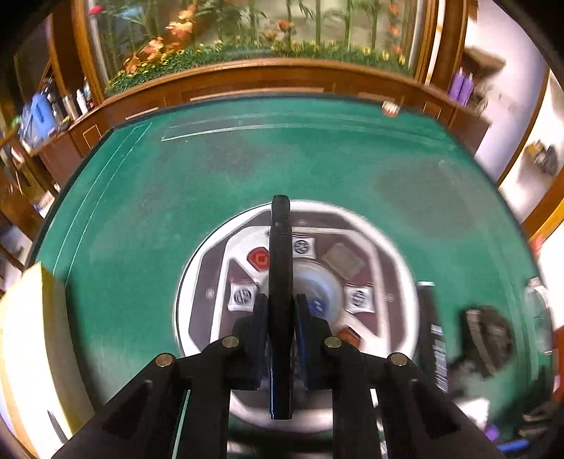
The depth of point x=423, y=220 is 0.205 m.
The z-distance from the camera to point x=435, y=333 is 0.137 m.
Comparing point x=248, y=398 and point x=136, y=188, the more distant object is point x=136, y=188.
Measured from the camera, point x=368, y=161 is 0.260 m away.
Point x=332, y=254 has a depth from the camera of 0.183 m.
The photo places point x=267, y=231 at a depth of 0.196 m.
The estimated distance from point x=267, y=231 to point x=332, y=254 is 0.062 m.
